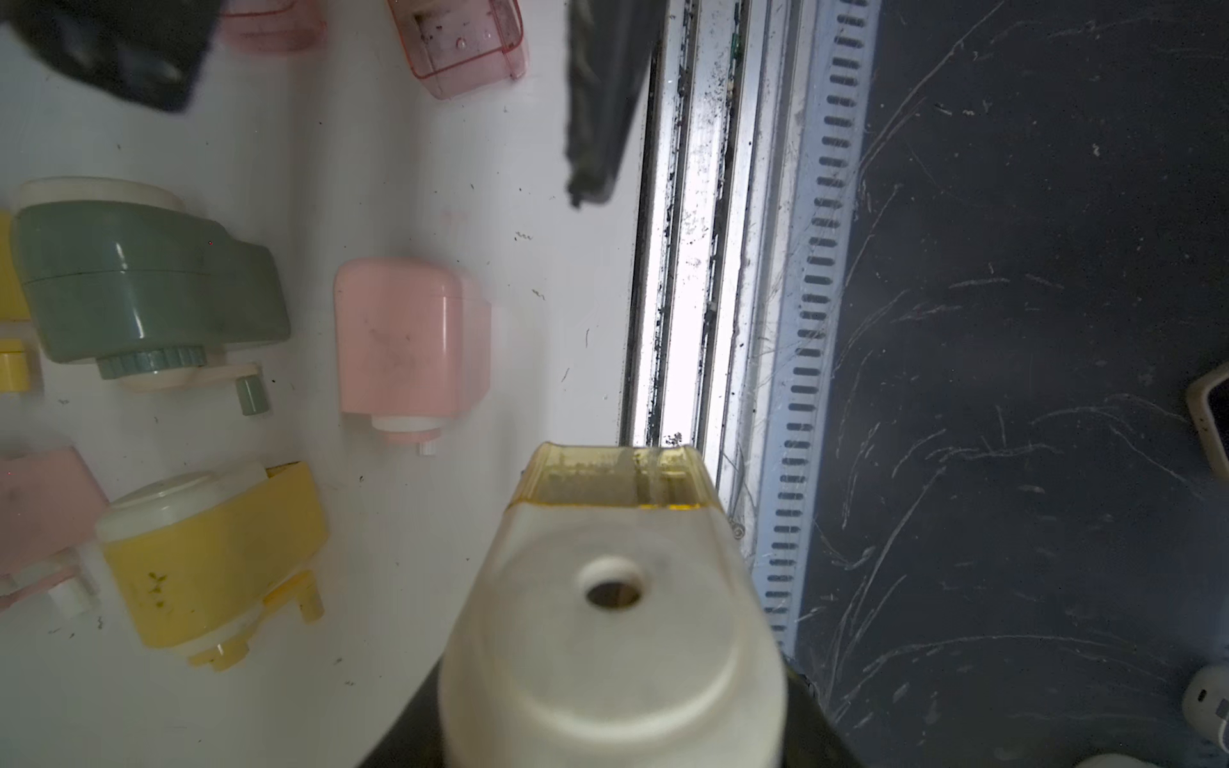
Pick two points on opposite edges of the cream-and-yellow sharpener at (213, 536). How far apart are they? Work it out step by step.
Real span ≈ 8.1 cm
Opposite edges: (193, 473), (247, 642)
Span in pixels = √((247 - 193)² + (642 - 473)²) = 177 px
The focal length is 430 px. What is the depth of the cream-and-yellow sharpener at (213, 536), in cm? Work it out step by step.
Depth = focal length · real span / span in pixels = 430 · 8.1 / 177 = 19.7 cm
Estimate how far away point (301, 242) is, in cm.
24.5
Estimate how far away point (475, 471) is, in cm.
26.9
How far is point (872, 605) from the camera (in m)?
0.298
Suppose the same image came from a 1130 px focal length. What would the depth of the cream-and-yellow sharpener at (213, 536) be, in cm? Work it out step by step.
Depth = focal length · real span / span in pixels = 1130 · 8.1 / 177 = 51.7 cm
